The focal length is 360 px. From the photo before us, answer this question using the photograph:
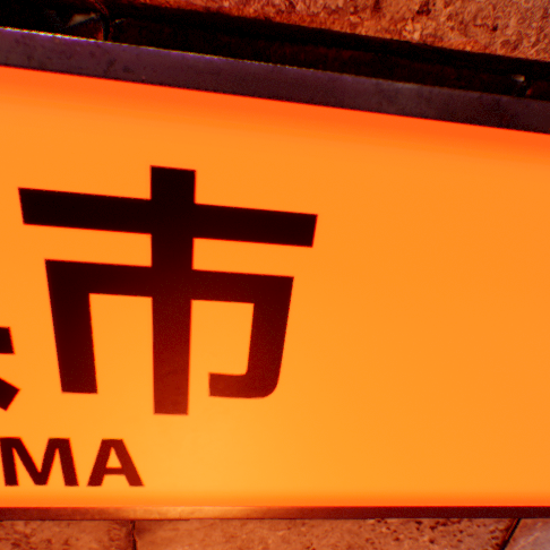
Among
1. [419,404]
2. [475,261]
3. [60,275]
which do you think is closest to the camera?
[60,275]

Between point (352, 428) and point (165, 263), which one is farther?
point (352, 428)

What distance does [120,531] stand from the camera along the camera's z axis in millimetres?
1618

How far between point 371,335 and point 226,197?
669 millimetres

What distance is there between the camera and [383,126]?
3.37 feet

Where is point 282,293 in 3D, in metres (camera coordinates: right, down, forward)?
(0.02, 0.06, 1.16)

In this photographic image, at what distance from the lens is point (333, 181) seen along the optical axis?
3.48ft

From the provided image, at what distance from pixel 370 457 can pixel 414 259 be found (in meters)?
0.84

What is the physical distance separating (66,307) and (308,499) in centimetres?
123

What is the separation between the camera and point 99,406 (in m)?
1.22

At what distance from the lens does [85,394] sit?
3.92ft

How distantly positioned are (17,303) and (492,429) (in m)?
1.79

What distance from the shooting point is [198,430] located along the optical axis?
4.27 feet

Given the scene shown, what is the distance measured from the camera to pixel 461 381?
4.48 feet

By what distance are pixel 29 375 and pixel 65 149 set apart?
736 mm

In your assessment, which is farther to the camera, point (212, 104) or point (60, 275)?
point (60, 275)

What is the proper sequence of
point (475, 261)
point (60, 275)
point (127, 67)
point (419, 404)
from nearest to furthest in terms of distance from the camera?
1. point (127, 67)
2. point (60, 275)
3. point (475, 261)
4. point (419, 404)

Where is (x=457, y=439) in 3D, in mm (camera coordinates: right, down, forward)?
(740, 673, 1465)

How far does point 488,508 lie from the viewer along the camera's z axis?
164cm

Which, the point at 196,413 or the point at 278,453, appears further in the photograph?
the point at 278,453

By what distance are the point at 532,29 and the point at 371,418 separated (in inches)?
49.1

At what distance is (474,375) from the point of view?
136 cm

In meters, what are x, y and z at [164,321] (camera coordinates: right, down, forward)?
(-0.36, 0.15, 1.14)
